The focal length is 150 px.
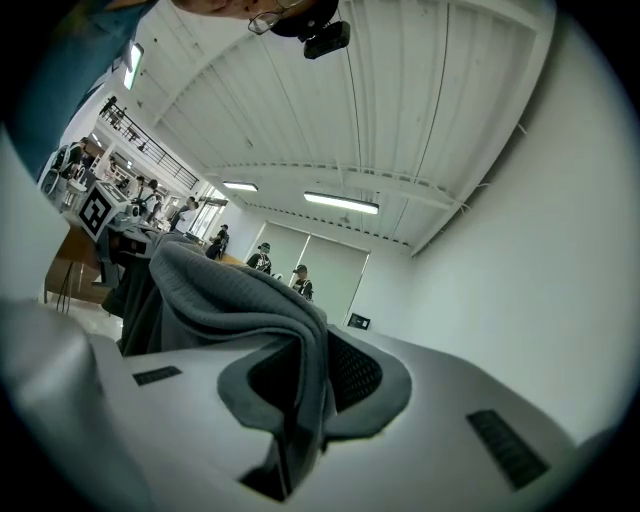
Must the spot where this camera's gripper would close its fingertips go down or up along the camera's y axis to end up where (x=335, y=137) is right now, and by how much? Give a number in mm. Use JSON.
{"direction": "up", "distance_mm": 1412}

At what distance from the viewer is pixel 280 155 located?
2100 mm

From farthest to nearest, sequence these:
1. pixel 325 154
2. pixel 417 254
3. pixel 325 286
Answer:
pixel 325 286 → pixel 417 254 → pixel 325 154

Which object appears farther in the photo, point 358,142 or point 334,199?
point 334,199

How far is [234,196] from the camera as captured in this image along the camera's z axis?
14.296 feet

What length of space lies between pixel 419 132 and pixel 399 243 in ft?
8.465

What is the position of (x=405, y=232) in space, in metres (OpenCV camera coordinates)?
(1.721, -0.444, 2.759)

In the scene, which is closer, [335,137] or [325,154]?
[335,137]

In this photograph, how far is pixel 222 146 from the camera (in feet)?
7.311

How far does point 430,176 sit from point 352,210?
5.260 ft

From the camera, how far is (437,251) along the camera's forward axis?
1994mm

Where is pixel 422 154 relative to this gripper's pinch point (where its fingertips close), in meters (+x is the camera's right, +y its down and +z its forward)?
(1.063, -1.079, 1.093)

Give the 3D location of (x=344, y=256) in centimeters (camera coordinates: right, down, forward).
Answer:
(63.5, 4.5, 374.7)

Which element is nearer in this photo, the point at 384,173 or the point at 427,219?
the point at 384,173

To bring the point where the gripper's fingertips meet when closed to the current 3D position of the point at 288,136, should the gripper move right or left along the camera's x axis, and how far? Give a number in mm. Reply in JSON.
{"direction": "left", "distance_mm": 400}

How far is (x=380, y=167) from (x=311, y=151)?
0.941m

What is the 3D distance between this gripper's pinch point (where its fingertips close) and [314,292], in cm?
372.3

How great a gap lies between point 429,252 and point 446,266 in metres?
0.831

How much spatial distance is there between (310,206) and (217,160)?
8.106 ft

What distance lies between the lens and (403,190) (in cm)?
162.1

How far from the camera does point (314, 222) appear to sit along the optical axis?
160.06 inches

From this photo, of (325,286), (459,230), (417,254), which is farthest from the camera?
(325,286)

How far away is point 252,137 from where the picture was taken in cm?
186.5

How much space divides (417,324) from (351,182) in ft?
7.391

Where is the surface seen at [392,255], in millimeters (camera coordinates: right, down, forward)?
(1680, 18, 3263)

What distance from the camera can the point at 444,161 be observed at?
44.51 inches

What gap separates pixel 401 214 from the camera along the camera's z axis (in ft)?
7.582
